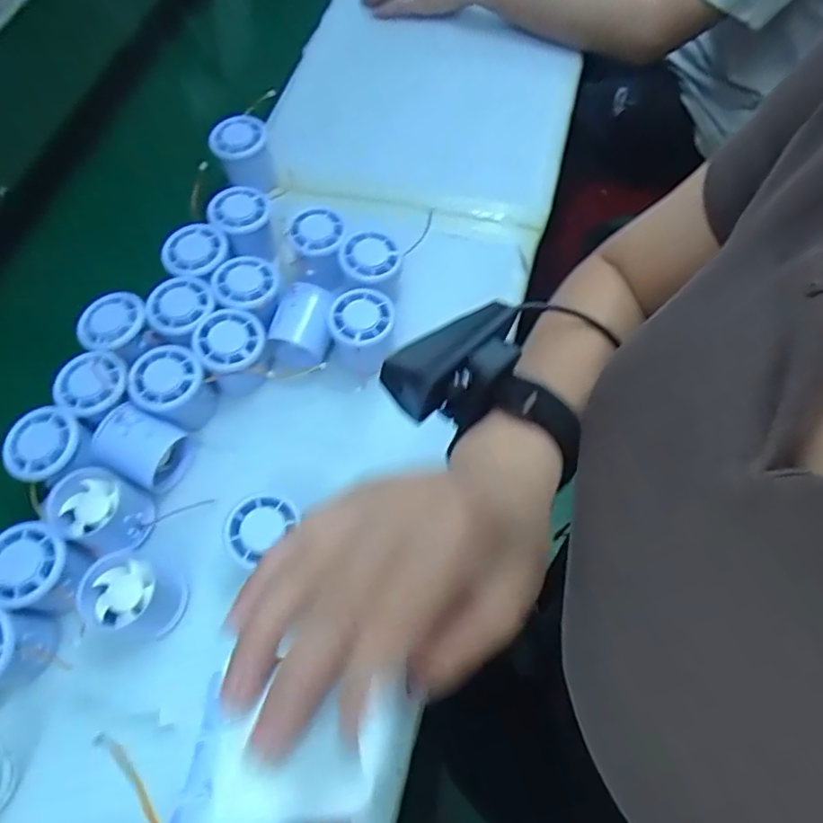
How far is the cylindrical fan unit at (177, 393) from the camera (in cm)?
46.9
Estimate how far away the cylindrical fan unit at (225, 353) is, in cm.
48.5
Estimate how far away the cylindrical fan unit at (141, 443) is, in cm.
45.1
